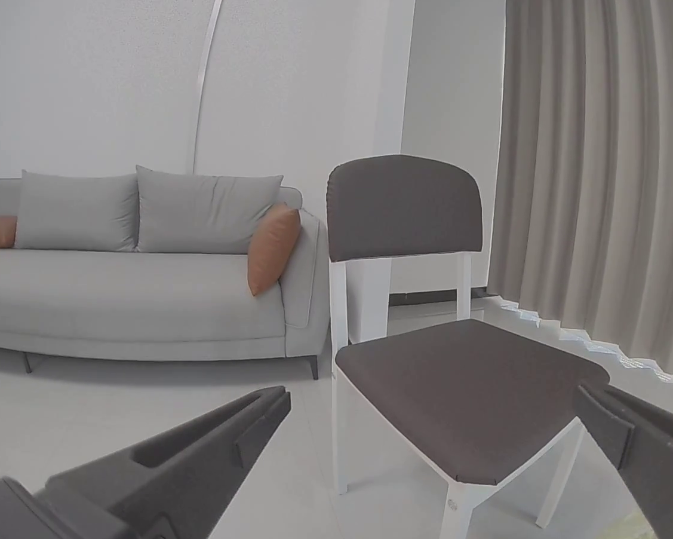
camera-to-point 300,328 distance	112 cm
point 242,158 distance to camera	169 cm
direct distance point 279,450–point 604,279	166 cm
